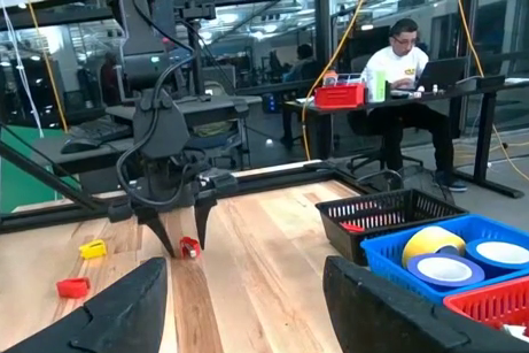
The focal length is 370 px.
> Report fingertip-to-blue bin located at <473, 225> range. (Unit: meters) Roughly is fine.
0.42 m
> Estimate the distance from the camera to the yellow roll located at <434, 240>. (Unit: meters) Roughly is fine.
0.38 m
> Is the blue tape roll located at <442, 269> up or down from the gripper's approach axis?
down
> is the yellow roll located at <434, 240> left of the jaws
no
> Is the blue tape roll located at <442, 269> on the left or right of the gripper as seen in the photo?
right
